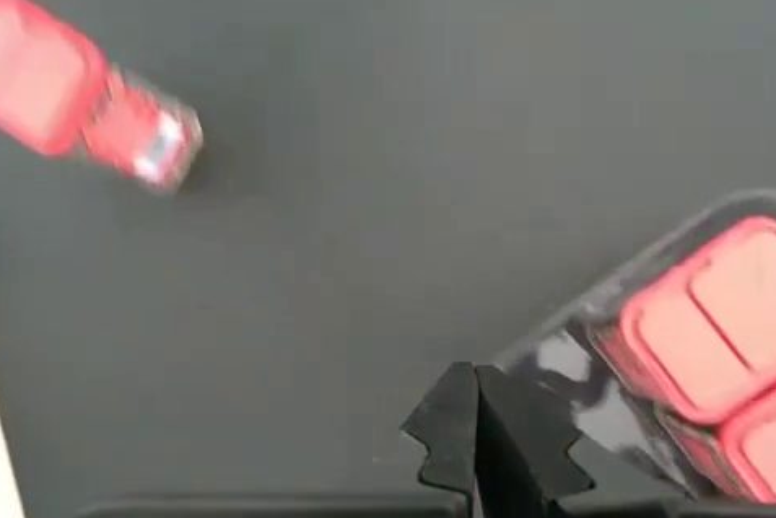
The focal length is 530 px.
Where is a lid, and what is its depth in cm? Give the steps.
Location: (741, 313)
Edges: (689, 257), (775, 378)
Size in pixels = √((775 − 689)² + (378 − 257)²) = 148 px
True size ≈ 4.9 cm
Distance from the camera = focal length × true size ÷ size in pixels = 530 × 4.9 ÷ 148 = 17.5 cm
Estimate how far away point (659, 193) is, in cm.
26.7
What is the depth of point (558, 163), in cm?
27.4
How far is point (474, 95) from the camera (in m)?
0.282
